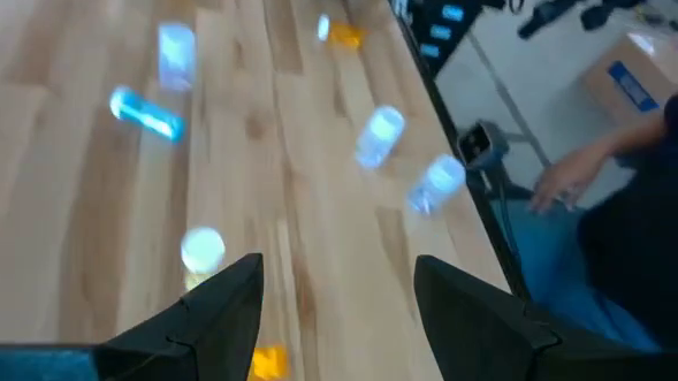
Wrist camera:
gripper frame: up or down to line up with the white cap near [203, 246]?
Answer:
Down
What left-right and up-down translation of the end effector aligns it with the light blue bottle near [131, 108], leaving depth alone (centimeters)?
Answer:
17.7 centimeters to the left / 2.5 centimeters up
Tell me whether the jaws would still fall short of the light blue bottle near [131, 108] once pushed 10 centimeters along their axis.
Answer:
Yes
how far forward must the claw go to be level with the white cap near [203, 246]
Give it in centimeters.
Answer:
12.1 centimeters
